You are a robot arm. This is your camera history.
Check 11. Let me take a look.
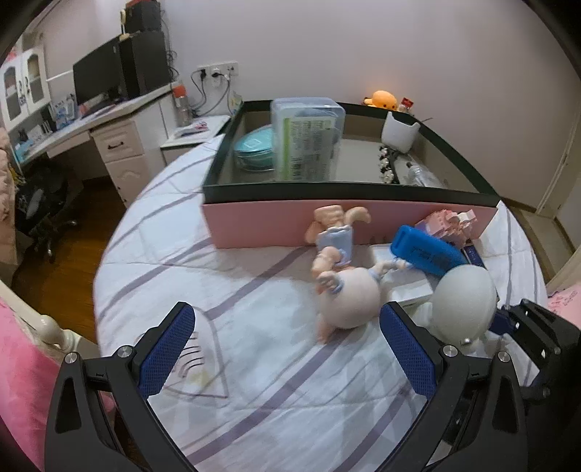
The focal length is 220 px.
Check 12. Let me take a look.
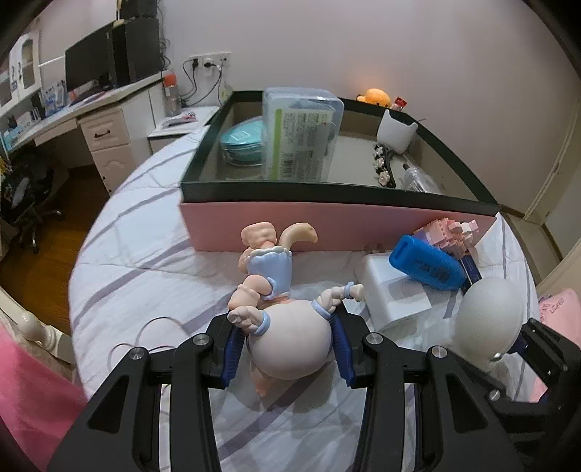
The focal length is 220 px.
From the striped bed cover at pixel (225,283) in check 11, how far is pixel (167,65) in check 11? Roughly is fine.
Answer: Just about 141 centimeters.
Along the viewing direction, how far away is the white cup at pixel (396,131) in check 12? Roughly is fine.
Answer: Roughly 26 centimeters from the viewpoint.
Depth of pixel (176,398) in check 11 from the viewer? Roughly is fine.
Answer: It's about 10 centimeters away.
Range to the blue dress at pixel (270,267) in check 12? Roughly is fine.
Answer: I'd say 10 centimeters.
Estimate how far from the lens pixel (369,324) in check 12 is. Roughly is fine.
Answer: The camera is 13 centimeters from pixel (369,324) in check 12.
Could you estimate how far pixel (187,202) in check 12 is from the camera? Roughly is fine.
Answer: About 12 centimeters from the camera.
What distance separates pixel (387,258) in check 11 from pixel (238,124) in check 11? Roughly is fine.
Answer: Straight line: 24 centimeters.
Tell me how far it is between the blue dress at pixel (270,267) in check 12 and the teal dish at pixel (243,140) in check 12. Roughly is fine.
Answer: The distance is about 15 centimeters.
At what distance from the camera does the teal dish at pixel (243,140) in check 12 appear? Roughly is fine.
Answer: It's about 20 centimeters away.
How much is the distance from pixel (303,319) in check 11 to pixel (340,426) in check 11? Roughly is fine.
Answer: Best guess: 7 centimeters.
